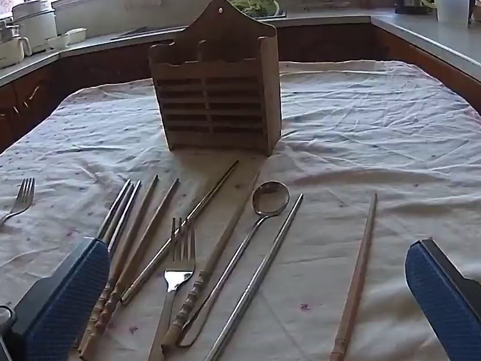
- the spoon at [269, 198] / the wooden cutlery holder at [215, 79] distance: 16 centimeters
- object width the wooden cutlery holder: 16 centimeters
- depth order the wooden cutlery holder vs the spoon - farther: the wooden cutlery holder
